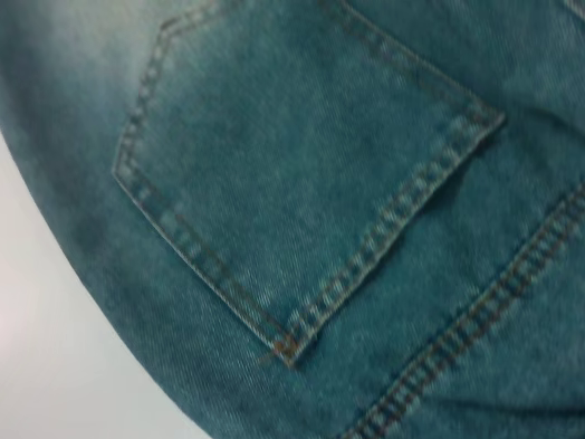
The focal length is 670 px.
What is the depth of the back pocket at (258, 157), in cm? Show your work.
Actual size ≈ 11.7 cm
Edges: (177, 251), (373, 26)
Size in the image = sqrt((373 - 177)^2 + (251 - 26)^2) = 298 px
Distance = focal length * actual size / size in the image = 670 * 11.7 / 298 = 26.3 cm
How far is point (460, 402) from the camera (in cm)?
22.3
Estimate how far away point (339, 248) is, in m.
0.249
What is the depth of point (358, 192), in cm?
25.1
